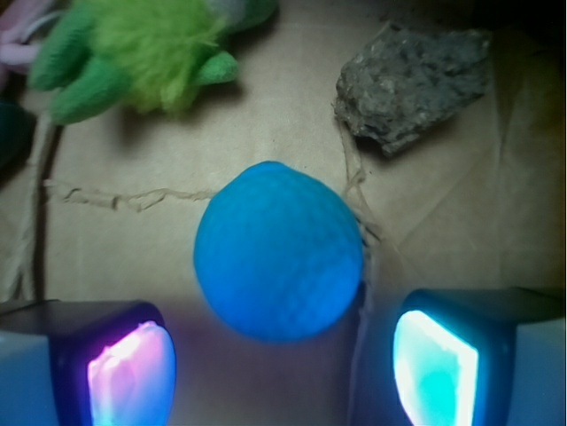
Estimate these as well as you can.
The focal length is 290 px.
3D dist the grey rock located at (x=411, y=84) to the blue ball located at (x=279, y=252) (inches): 2
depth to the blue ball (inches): 2
